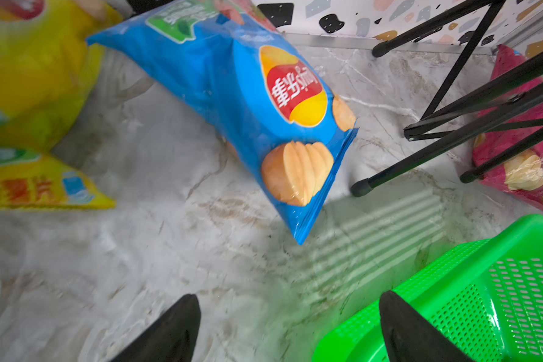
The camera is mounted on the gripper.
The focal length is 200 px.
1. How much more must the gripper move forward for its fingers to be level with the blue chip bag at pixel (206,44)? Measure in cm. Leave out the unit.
11.3
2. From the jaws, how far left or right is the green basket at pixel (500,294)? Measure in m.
right: 0.313
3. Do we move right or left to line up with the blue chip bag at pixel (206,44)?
left
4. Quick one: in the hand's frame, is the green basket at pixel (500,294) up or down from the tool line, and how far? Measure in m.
down: 0.184
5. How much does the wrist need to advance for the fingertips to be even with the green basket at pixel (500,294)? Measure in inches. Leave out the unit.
5.4
